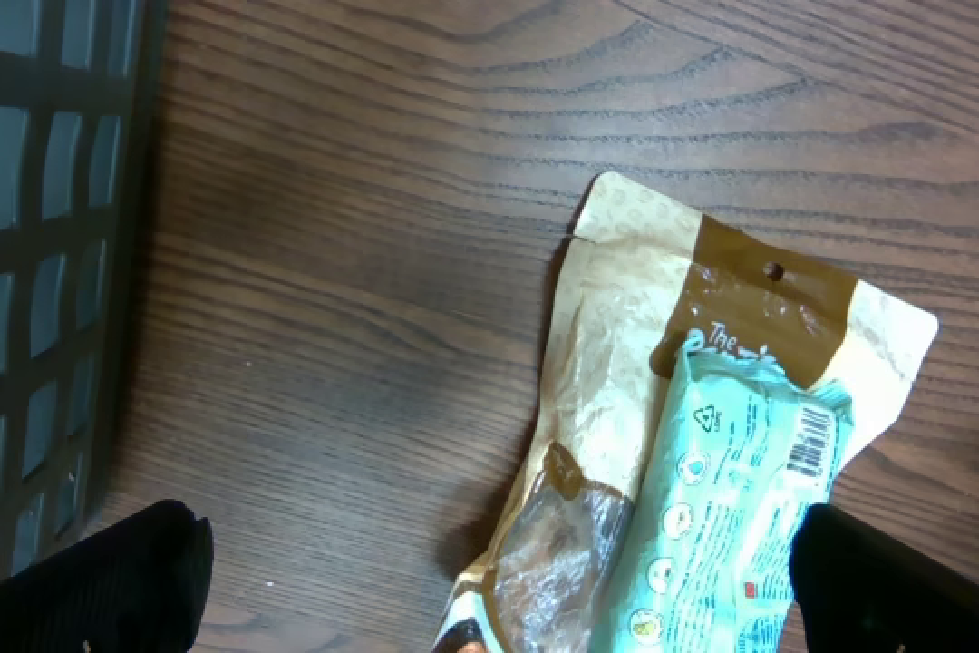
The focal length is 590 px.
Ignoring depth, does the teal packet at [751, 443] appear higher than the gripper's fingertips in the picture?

Yes

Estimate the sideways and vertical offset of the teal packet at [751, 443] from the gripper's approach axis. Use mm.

Right by 94 mm, then down by 53 mm

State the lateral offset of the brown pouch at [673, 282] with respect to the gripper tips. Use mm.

Right by 70 mm

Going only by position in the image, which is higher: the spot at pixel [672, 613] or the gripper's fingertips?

The gripper's fingertips

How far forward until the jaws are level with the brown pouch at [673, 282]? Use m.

Approximately 0.127 m

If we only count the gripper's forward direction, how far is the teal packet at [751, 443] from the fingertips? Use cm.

Approximately 9.5 cm

